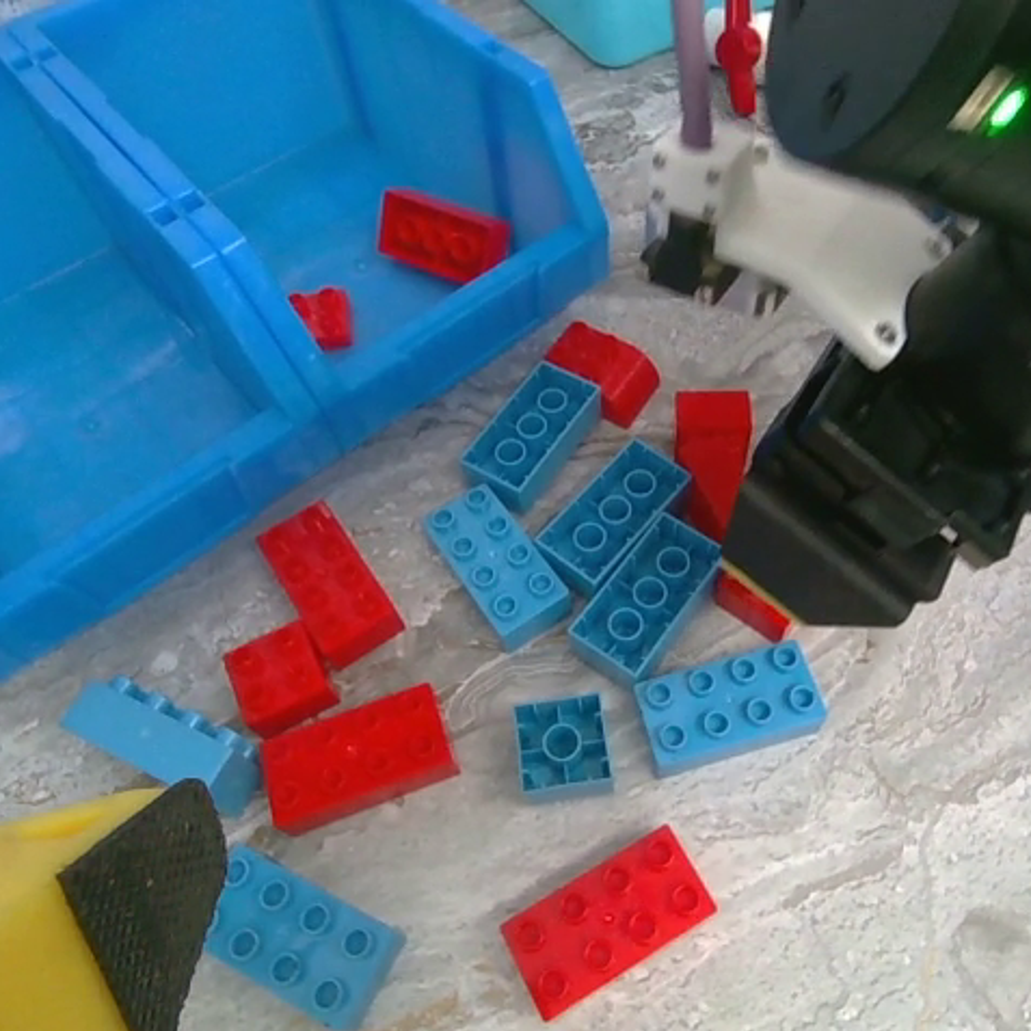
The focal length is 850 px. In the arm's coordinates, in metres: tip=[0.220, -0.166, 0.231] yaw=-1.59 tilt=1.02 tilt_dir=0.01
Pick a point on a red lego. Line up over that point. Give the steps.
Red lego: pixel (636, 902)
Going straight down, the gripper lands at: (652, 985)
Offset right in the image: about -0.004 m
Offset up in the image: about 0.023 m
Image right, in the arm's axes = (cos(yaw), sin(yaw)) = (cos(-1.59), sin(-1.59)) = (-0.019, -1.000)
Image up, in the arm's axes = (-sin(yaw), cos(yaw)) = (1.000, -0.019)
Move = offset right * image right + offset up * image up = -0.004 * (-0.019, -1.000) + 0.023 * (1.000, -0.019) = (0.023, 0.004) m
Target = tip + move = (0.220, -0.166) + (0.023, 0.004) = (0.243, -0.162) m
Distance to move = sqrt(0.023^2 + 0.004^2) = 0.023 m
Lined up to begin with (within 0.02 m)? 0.023 >= 0.02, so no
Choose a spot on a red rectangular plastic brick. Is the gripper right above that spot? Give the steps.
Red rectangular plastic brick: pixel (381, 751)
Going straight down, the gripper lands at: (652, 985)
Offset right in the image: about -0.094 m
Offset up in the image: about 0.072 m
Image right, in the arm's axes = (cos(yaw), sin(yaw)) = (cos(-1.59), sin(-1.59)) = (-0.019, -1.000)
Image up, in the arm's axes = (-sin(yaw), cos(yaw)) = (1.000, -0.019)
Move = offset right * image right + offset up * image up = -0.094 * (-0.019, -1.000) + 0.072 * (1.000, -0.019) = (0.074, 0.093) m
Target = tip + move = (0.220, -0.166) + (0.074, 0.093) = (0.294, -0.073) m
Distance to move = sqrt(0.074^2 + 0.093^2) = 0.119 m
Lined up (within 0.02 m)? 0.119 >= 0.02, so no
